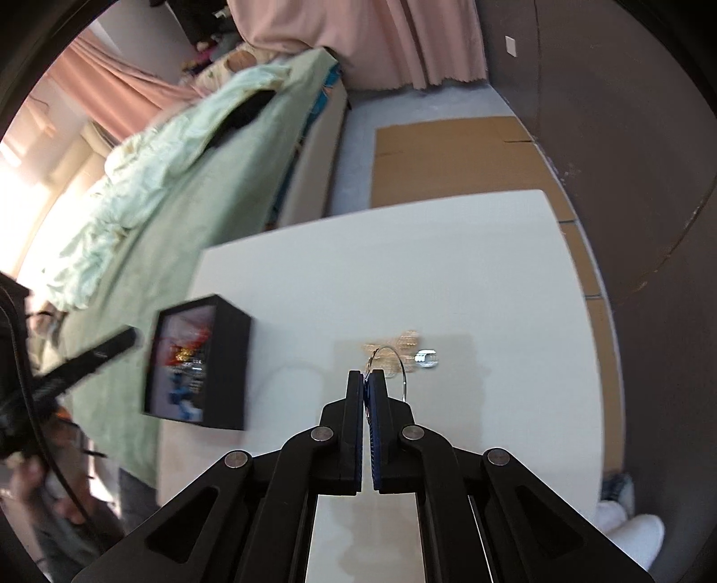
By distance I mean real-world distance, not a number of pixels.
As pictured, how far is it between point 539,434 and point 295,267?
0.269 m

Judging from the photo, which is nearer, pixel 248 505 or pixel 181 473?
pixel 248 505

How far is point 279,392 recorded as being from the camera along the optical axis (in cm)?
23.0

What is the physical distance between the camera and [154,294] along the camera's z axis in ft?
1.232

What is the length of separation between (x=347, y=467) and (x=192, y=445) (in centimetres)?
26.4

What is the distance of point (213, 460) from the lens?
21.9 cm

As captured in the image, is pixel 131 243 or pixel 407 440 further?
pixel 131 243

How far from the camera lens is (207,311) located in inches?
9.61

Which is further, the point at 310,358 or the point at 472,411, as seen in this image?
the point at 310,358

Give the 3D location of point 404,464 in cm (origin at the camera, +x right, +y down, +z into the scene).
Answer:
(1.2, 4.4, 6.9)

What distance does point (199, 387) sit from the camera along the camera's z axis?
0.221 meters

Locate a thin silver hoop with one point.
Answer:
(395,363)

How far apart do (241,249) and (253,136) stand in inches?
15.82

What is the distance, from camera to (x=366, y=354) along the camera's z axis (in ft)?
0.719

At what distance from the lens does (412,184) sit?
892 millimetres

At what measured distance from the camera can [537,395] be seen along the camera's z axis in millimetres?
160

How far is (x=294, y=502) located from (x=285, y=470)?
1.2cm

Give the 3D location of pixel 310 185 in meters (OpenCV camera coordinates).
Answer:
(-0.149, -0.359, 0.739)
